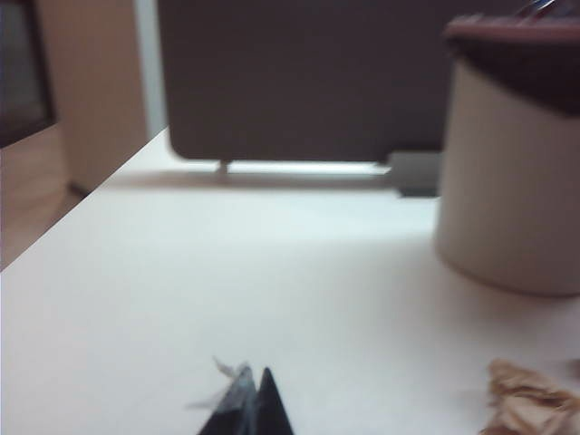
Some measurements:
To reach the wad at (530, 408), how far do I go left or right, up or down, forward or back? Right by 170 millimeters, then down by 176 millimeters, then forward by 125 millimeters
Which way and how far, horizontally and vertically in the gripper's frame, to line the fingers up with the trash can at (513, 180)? Right by 217 millimeters, then down by 84 millimeters
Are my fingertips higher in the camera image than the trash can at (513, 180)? No
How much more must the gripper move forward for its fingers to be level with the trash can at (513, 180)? 309 millimeters
